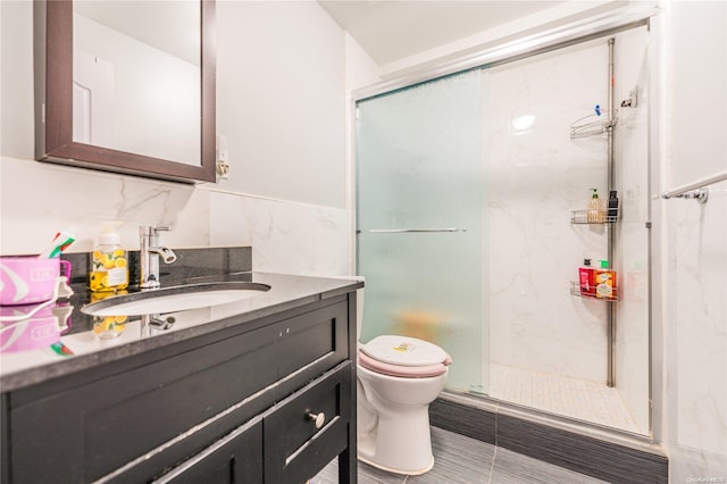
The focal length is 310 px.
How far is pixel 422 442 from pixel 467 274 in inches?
31.2

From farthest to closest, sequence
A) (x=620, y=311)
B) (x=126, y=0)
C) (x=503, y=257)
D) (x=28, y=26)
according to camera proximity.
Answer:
(x=503, y=257), (x=620, y=311), (x=126, y=0), (x=28, y=26)

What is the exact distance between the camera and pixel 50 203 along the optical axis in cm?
73

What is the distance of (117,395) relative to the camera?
1.31ft

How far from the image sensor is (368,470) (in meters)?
1.34

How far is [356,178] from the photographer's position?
192cm

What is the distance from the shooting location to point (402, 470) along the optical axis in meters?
1.31

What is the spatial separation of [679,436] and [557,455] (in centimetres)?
46

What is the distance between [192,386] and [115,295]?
38 centimetres

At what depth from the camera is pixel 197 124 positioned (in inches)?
39.4

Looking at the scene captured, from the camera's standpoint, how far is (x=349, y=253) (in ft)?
6.24

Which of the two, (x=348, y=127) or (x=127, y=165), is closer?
(x=127, y=165)

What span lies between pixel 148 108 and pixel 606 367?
256 centimetres

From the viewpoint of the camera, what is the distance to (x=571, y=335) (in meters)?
1.98

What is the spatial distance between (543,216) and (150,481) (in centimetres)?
224

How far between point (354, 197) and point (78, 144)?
134 centimetres

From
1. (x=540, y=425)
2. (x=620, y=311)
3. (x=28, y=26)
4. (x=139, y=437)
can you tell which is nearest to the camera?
(x=139, y=437)

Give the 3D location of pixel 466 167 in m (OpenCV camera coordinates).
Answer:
(0.53, -0.38, 1.61)

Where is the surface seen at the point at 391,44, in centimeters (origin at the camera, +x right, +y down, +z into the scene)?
(19, -131, 209)

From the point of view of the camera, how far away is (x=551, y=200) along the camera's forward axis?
202cm

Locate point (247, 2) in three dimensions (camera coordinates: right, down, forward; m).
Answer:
(-0.47, -0.96, 1.26)

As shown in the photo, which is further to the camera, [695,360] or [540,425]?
[540,425]
